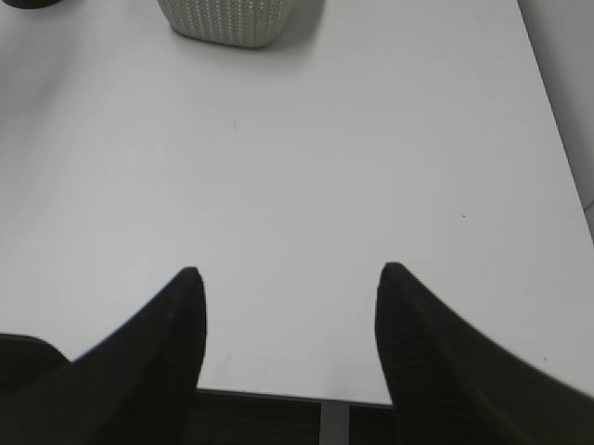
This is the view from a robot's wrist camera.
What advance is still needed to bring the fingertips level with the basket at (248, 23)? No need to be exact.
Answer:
38 centimetres
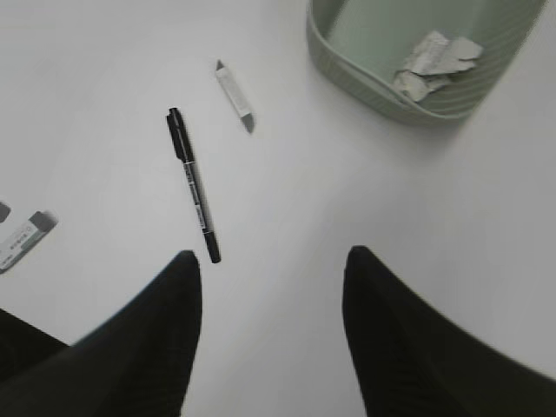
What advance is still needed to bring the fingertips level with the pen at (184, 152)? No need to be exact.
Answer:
25 centimetres
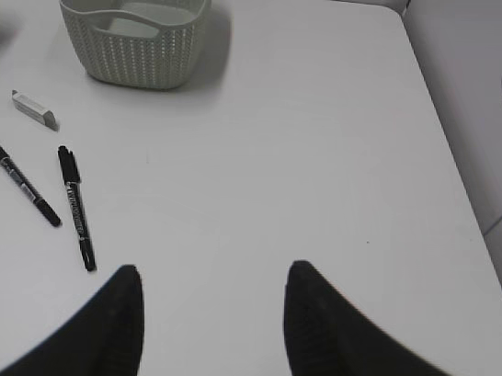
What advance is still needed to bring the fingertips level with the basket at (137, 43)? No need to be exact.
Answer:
38 centimetres
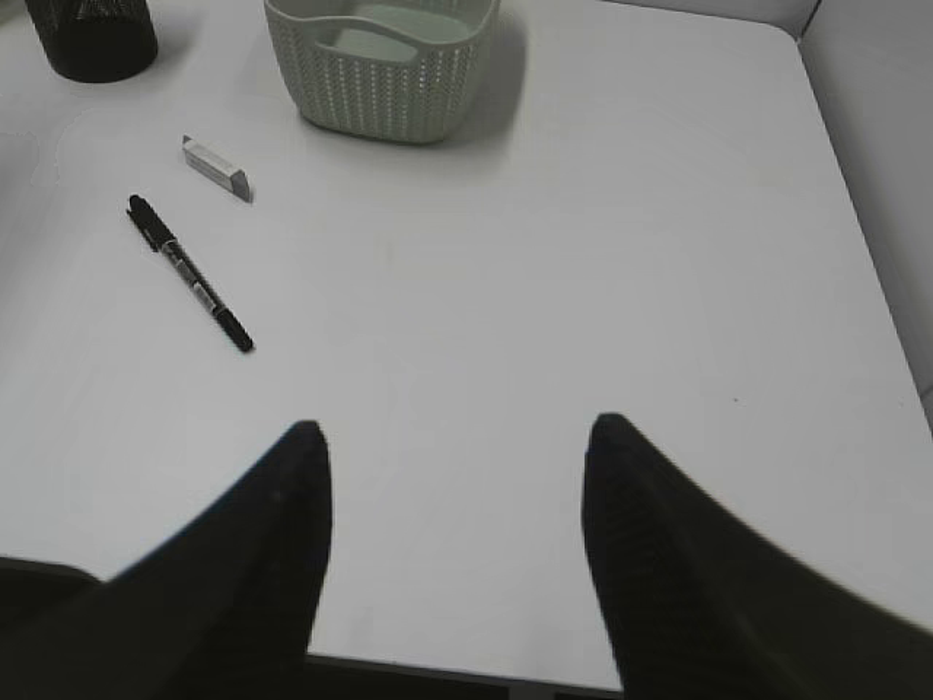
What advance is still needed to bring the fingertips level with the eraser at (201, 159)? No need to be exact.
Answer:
37 centimetres
